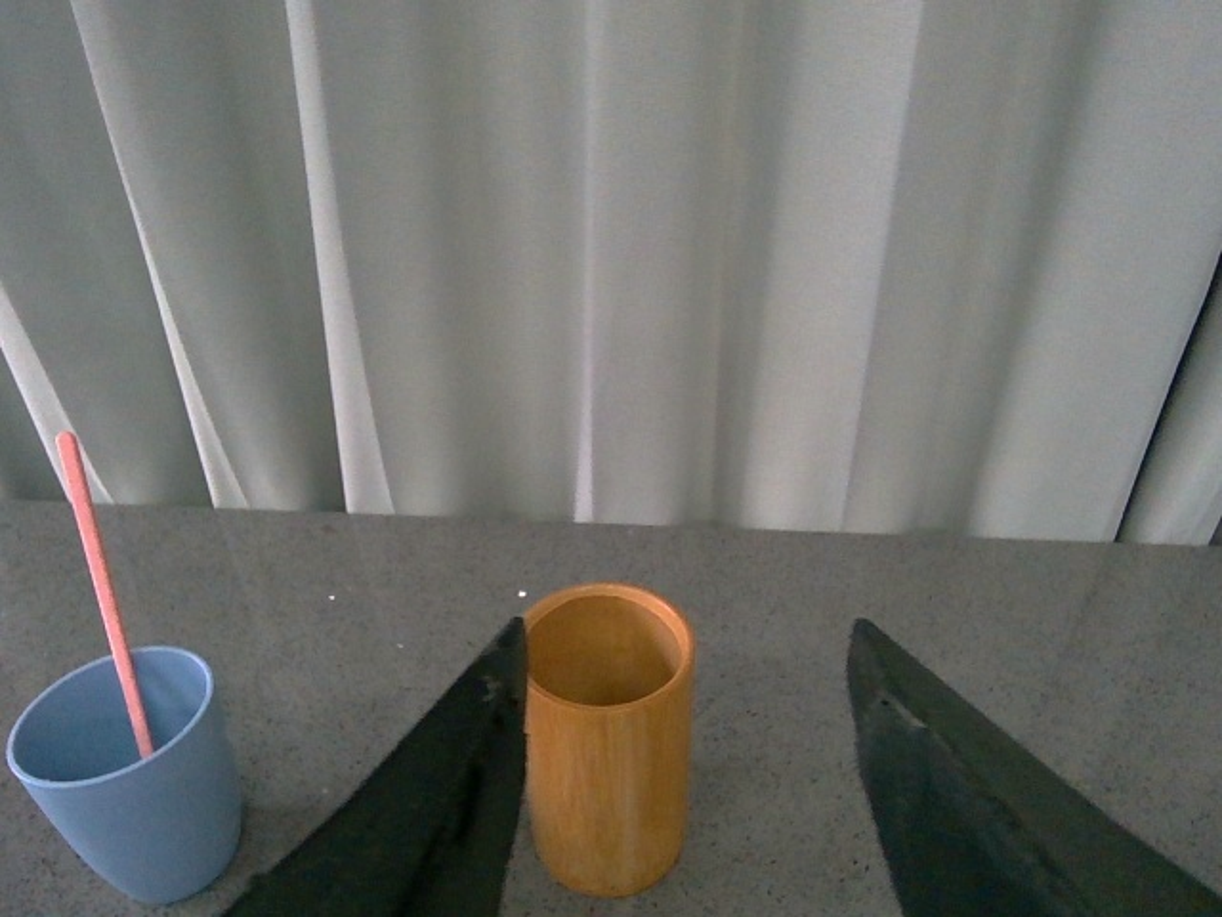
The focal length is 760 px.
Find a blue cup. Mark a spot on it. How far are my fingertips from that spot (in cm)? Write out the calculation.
Where the fingertips would meet: at (671, 639), depth ≈ 10.0 cm
Blue cup: at (155, 822), depth ≈ 32.8 cm
Ahead = object depth − fingertip depth = 32.8 − 10.0 = 22.8 cm
Right of the fingertips ≈ -20.7 cm
Down from the fingertips ≈ 13.2 cm
Distance = √(ahead² + right² + down²) = √(22.8² + (-20.7)² + 13.2²) = 33.5 cm
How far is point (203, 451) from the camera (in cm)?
64.5
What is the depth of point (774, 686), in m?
0.489
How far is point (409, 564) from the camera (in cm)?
60.6
